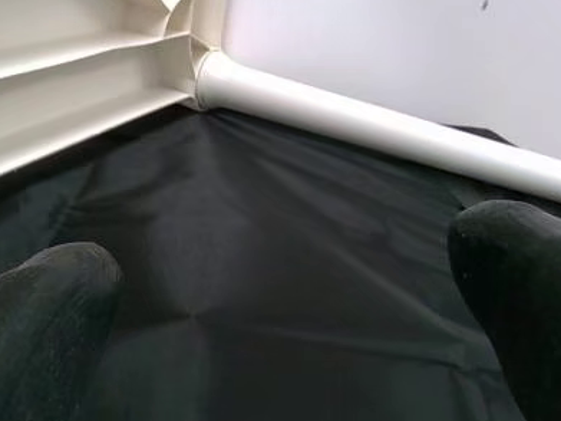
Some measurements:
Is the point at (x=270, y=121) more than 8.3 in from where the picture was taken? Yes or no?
yes
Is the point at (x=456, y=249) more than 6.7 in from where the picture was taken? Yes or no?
no
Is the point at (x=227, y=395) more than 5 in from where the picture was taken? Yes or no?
yes
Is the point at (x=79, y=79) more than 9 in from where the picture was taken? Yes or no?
yes
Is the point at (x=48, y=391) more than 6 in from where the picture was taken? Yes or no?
no
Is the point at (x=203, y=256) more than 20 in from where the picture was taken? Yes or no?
no
